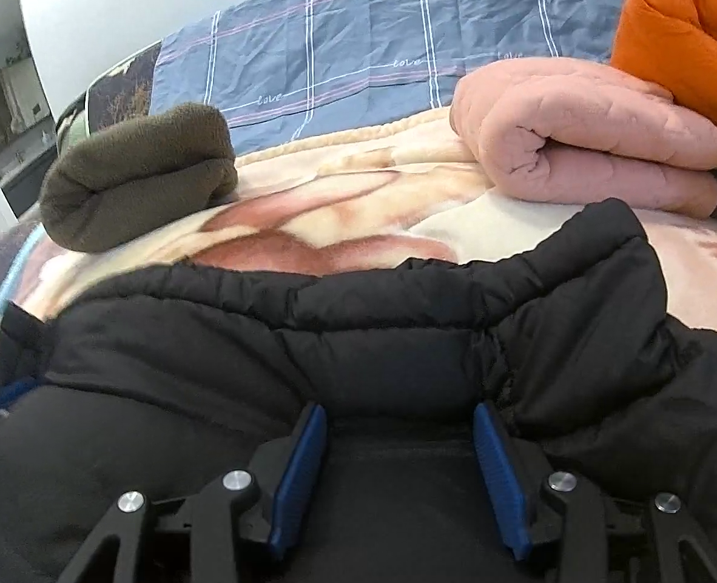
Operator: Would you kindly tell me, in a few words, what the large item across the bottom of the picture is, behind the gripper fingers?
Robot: A black padded jacket
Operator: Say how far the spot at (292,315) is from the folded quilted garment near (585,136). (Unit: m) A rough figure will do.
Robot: around 0.23 m
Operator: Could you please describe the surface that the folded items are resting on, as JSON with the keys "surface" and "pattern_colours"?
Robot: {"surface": "soft blanket", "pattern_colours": ["cream", "reddish-brown"]}
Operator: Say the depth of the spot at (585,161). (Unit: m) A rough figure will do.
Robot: around 0.22 m
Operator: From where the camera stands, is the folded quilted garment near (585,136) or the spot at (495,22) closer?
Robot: the folded quilted garment near (585,136)
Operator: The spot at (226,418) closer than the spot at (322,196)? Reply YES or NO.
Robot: YES
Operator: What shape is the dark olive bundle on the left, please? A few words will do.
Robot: Rounded, like a thick roll
